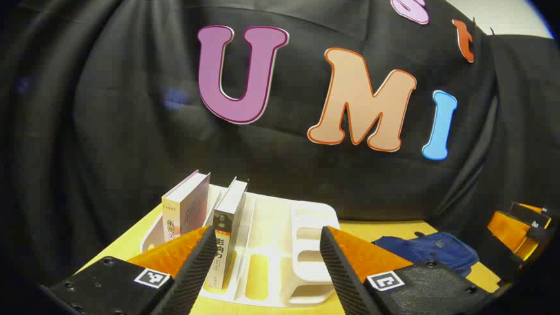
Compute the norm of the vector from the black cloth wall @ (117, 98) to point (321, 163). Best guess: 62.9 centimetres.
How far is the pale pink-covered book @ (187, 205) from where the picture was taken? Roughly 28.8 centimetres.
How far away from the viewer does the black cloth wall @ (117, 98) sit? Its depth is about 41.5 centimetres.
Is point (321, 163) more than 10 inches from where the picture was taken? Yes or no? yes
